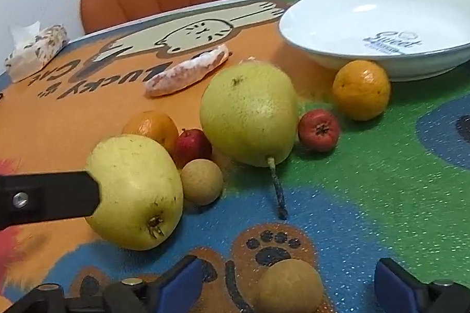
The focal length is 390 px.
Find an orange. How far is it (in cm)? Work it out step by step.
Location: (360, 84)
Opposite edges: (332, 90), (390, 90)
Apparent size = 390 - 332 = 58 px
Actual size ~ 3.7 cm
Depth = focal length * actual size / apparent size = 390 * 3.7 / 58 = 24.9 cm
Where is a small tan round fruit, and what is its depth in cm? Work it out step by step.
Location: (291, 289)
Opposite edges: (259, 288), (323, 288)
Apparent size = 323 - 259 = 64 px
Actual size ~ 2.7 cm
Depth = focal length * actual size / apparent size = 390 * 2.7 / 64 = 16.5 cm
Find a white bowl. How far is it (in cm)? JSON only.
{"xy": [418, 28], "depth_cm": 34.3}
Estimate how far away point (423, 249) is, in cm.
17.4
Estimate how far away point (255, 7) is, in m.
0.524
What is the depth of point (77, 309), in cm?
8.4
